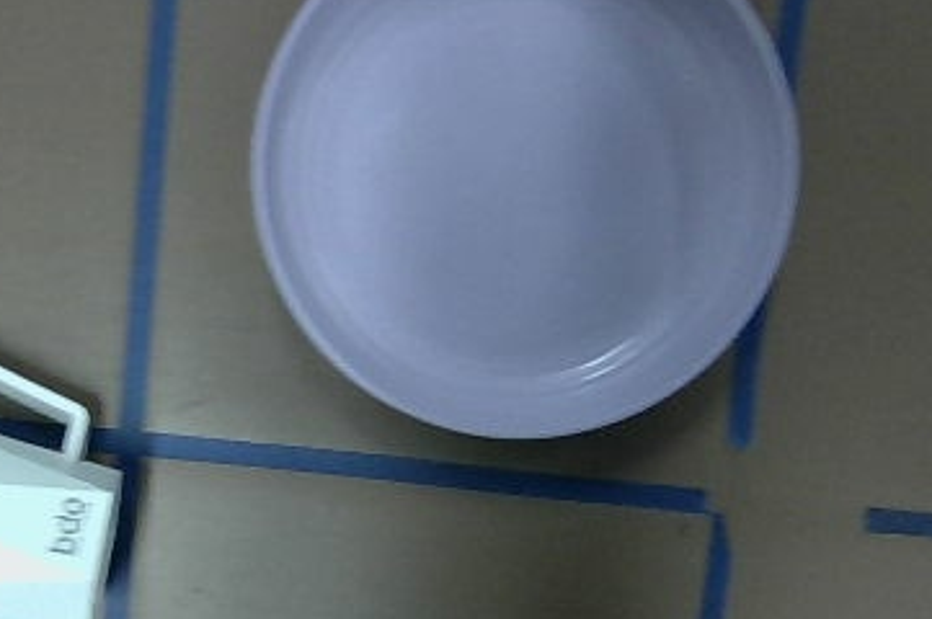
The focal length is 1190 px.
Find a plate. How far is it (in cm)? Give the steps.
Location: (525, 140)
Opposite edges: (251, 165), (796, 165)
Apparent size = 796 - 251 = 545 px
Physical size: about 20.1 cm
Depth = focal length * physical size / apparent size = 1190 * 20.1 / 545 = 43.9 cm
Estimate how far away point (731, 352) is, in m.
0.474
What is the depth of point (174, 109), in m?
0.464
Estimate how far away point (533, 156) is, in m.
0.461
